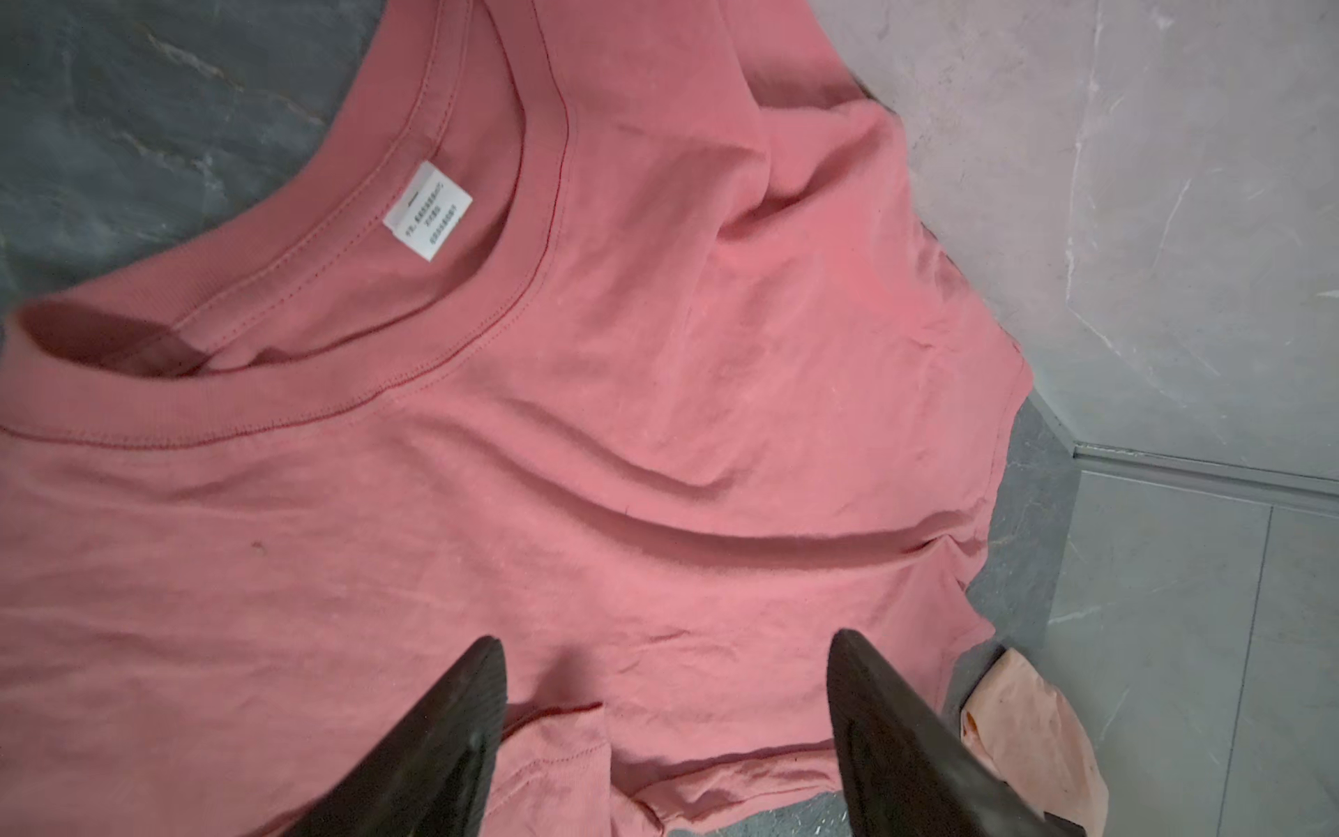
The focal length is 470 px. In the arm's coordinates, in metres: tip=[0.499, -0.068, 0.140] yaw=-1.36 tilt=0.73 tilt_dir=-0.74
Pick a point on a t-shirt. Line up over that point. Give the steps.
T-shirt: at (634, 440)
Going straight down, the gripper lands at: (490, 514)
Error right in the image ≈ 0.068 m
Error up in the image ≈ 0.022 m
Image right, in the arm's axes = (cos(yaw), sin(yaw)) = (cos(-1.36), sin(-1.36)) = (0.209, -0.978)
Image up, in the arm's axes = (-sin(yaw), cos(yaw)) = (0.978, 0.209)
Move = error right × image right + error up × image up = 0.068 × (0.209, -0.978) + 0.022 × (0.978, 0.209) = (0.036, -0.062) m
Target = tip + move = (0.499, -0.068) + (0.036, -0.062) = (0.535, -0.130) m
Distance to move = √(0.036² + (-0.062)²) = 0.072 m
Already lined up (within 0.02 m)? 0.072 ≥ 0.02, so no
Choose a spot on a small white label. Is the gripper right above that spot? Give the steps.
Small white label: at (434, 201)
Going straight down, the gripper lands at: (490, 514)
Error right in the image ≈ -0.018 m
Error up in the image ≈ 0.112 m
Image right, in the arm's axes = (cos(yaw), sin(yaw)) = (cos(-1.36), sin(-1.36)) = (0.209, -0.978)
Image up, in the arm's axes = (-sin(yaw), cos(yaw)) = (0.978, 0.209)
Move = error right × image right + error up × image up = -0.018 × (0.209, -0.978) + 0.112 × (0.978, 0.209) = (0.106, 0.041) m
Target = tip + move = (0.499, -0.068) + (0.106, 0.041) = (0.605, -0.027) m
Distance to move = √(0.106² + 0.041²) = 0.114 m
Lined up (within 0.02 m)? 0.114 ≥ 0.02, so no
